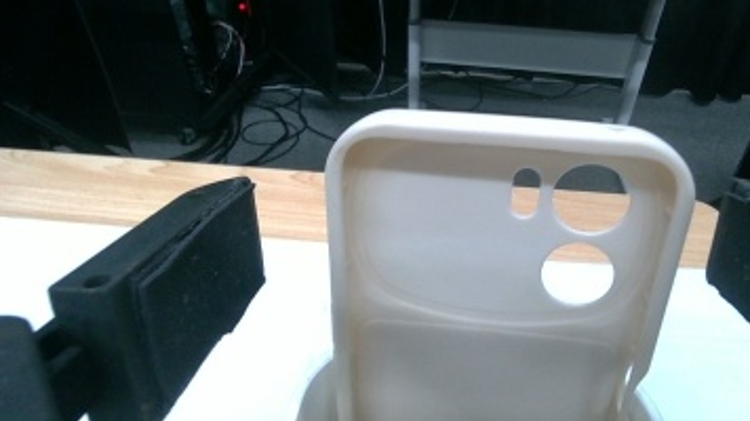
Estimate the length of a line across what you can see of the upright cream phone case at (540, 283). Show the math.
Physical span ~ 8.0 cm
Edges: (332, 269), (668, 293)
Span in the image = sqrt((668 - 332)**2 + (293 - 269)**2) = 337 px
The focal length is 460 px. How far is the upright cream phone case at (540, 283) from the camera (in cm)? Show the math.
Distance from the camera = focal length * physical span / span in the image = 460 * 8.0 / 337 = 10.9 cm
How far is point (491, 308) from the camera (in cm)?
12.1
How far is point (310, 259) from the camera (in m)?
0.286
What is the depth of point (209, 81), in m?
1.684
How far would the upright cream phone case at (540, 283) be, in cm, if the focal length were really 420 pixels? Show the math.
Distance from the camera = focal length * physical span / span in the image = 420 * 8.0 / 337 = 10.0 cm
